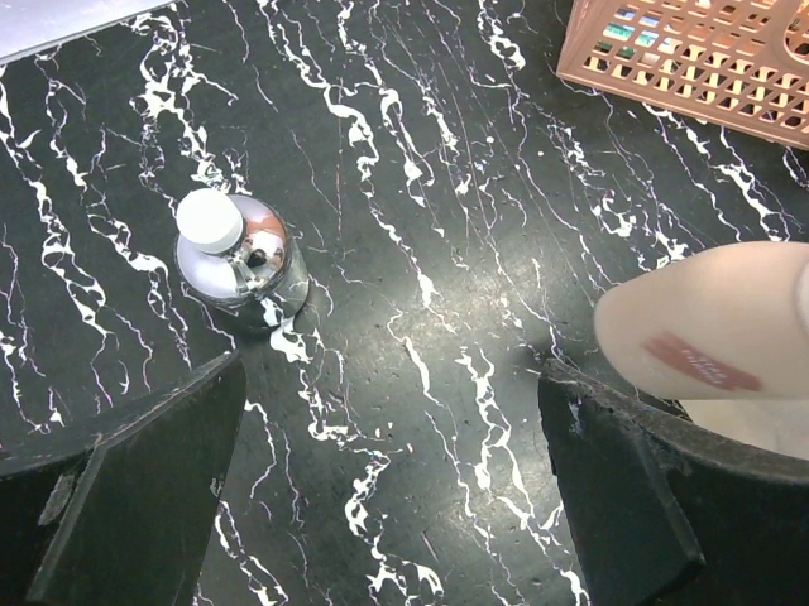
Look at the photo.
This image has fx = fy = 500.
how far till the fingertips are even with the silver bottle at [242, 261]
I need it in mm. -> It's 126 millimetres.
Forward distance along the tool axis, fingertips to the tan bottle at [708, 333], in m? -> Something like 0.058 metres.
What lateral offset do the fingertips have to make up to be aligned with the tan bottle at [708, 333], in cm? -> About 14.8 centimetres to the right, I think.
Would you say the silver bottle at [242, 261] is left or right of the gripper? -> It's left for the silver bottle at [242, 261].
